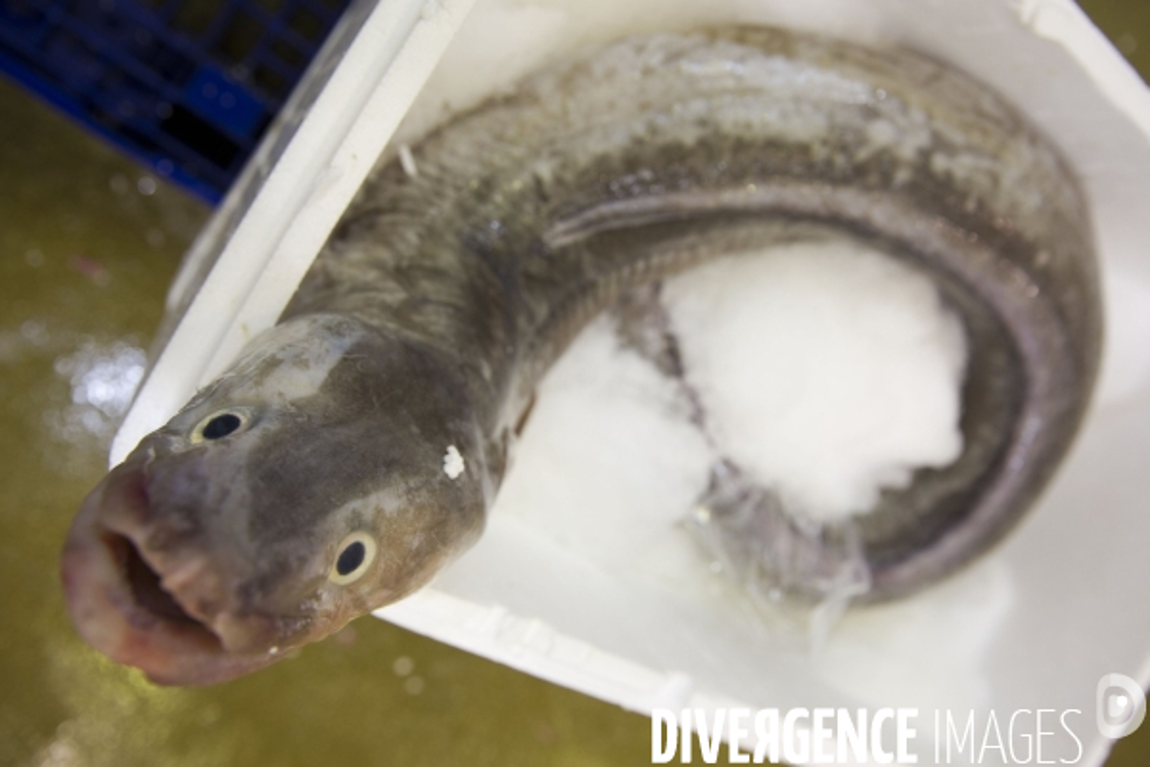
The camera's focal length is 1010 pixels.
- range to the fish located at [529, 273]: 47.1 centimetres
